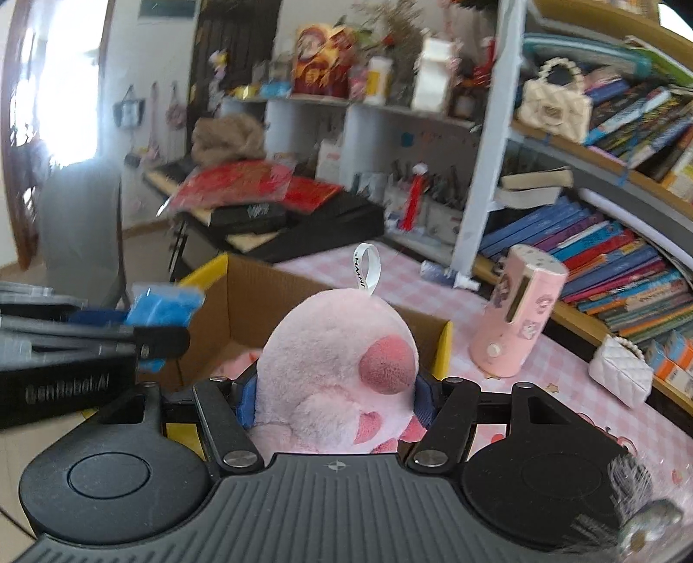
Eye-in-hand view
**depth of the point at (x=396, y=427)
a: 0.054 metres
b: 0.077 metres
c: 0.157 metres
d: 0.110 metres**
d

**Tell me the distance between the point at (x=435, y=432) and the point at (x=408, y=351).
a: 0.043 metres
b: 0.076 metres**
a

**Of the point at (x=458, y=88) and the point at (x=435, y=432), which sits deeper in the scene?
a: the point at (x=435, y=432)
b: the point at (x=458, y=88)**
b

